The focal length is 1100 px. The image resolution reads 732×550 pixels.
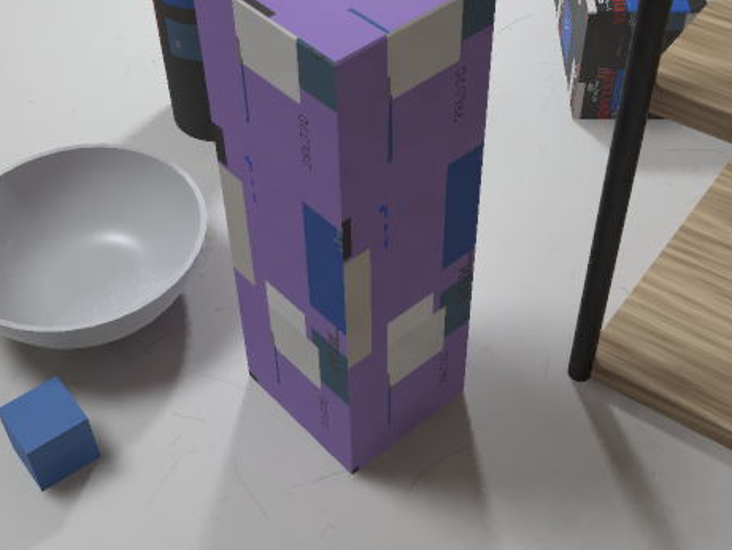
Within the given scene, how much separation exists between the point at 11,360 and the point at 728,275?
1.146 feet

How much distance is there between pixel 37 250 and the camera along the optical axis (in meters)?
0.564

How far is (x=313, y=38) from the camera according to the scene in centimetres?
32.7

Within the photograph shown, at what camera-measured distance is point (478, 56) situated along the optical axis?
1.203 ft

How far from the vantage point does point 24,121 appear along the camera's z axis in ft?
2.130

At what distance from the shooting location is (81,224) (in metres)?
0.575

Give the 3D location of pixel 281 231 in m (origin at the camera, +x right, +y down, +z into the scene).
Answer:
(-0.031, -0.016, 0.406)

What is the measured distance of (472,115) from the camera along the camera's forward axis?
384 mm

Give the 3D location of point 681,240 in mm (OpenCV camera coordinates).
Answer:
(157, -17, 557)

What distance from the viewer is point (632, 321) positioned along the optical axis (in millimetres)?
521

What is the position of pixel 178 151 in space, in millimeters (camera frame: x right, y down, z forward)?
(-108, -71, 628)

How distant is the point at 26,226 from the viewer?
22.19 inches

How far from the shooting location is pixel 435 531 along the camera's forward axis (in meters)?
0.461
